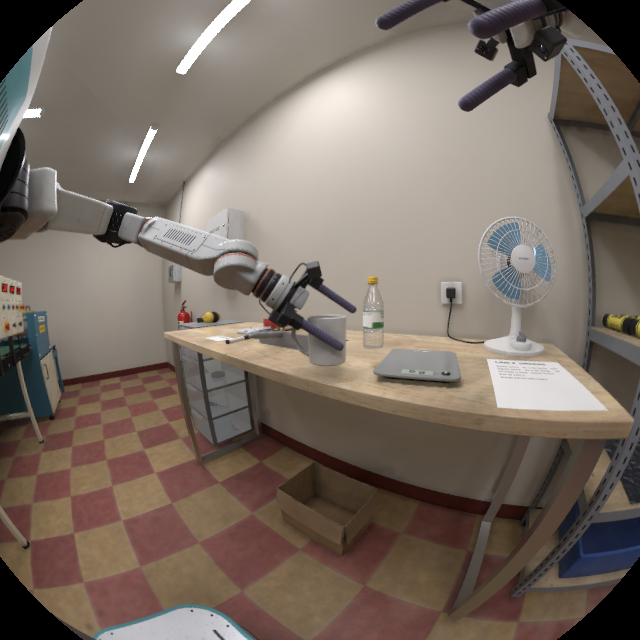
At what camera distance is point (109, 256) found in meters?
2.483

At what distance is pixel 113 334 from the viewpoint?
8.589 ft

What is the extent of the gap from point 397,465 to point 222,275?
1.163 m

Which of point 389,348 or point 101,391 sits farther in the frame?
point 101,391

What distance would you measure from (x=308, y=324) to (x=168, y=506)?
130.8 cm

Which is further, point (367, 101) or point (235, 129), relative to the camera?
point (235, 129)

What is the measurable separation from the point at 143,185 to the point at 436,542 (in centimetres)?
436.0

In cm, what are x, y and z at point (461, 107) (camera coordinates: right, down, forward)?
(13.9, -20.9, 14.0)

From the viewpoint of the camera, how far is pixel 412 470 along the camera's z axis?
96.1cm

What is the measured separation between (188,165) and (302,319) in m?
2.943

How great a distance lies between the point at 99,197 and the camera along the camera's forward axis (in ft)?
6.927

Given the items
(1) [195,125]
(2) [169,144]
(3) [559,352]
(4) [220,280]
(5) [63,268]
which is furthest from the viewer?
(5) [63,268]

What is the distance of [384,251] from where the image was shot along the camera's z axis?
3.227 feet

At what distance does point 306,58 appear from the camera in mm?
913

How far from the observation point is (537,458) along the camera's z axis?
1.898 feet

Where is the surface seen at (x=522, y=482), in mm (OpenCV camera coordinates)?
(889, 713, 606)

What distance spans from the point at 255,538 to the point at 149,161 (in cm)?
340.1

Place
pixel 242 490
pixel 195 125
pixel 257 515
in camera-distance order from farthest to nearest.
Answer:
pixel 195 125
pixel 242 490
pixel 257 515

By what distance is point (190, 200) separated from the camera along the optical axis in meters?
2.340

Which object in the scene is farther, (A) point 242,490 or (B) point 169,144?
(B) point 169,144

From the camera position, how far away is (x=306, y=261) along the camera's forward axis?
49.89 inches

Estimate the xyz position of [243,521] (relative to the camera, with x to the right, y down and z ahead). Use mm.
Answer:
(-369, 973, 828)

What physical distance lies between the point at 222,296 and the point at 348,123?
1.579m
